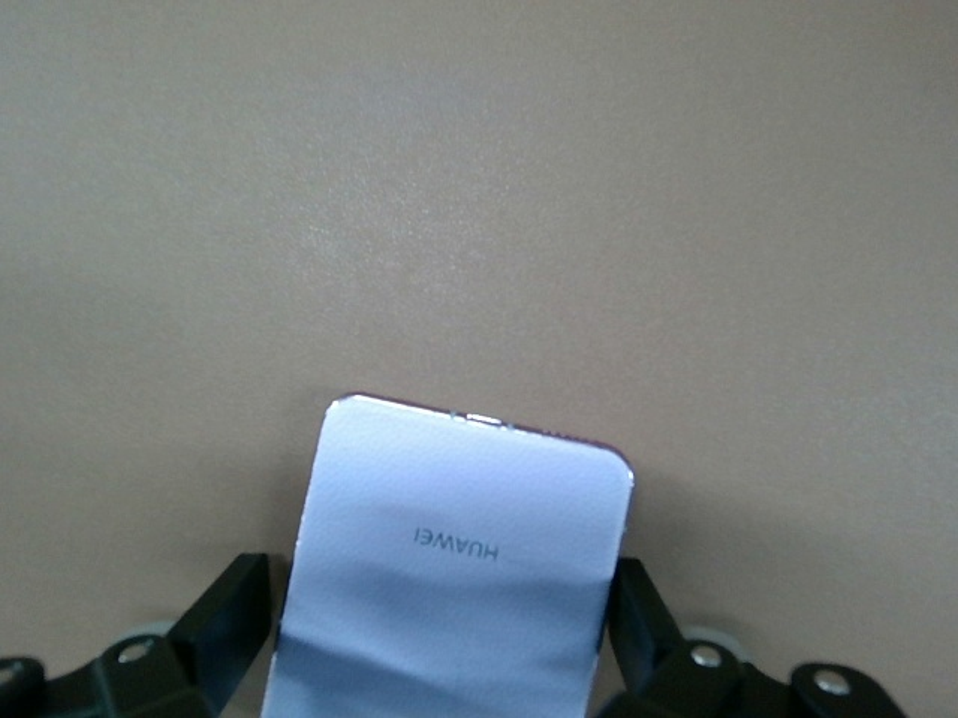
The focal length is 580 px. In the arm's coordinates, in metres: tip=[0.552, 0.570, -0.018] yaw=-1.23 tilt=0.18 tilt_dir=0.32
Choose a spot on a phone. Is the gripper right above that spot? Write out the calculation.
Phone: pixel (457, 545)
Going straight down, the gripper lands at: (444, 572)
Offset right in the picture ≈ 0.005 m
Offset up in the picture ≈ 0.016 m
Picture right, in the arm's axes = (cos(yaw), sin(yaw)) = (cos(-1.23), sin(-1.23)) = (0.334, -0.942)
Picture up, in the arm's axes = (-sin(yaw), cos(yaw)) = (0.942, 0.334)
Move = offset right × picture right + offset up × picture up = 0.005 × (0.334, -0.942) + 0.016 × (0.942, 0.334) = (0.017, 0.001) m
New position = tip + move = (0.552, 0.570) + (0.017, 0.001) = (0.569, 0.571) m
Length of the move = √(0.017² + 0.001²) = 0.017 m
Lined up (within 0.02 m)? 0.017 < 0.02, so yes
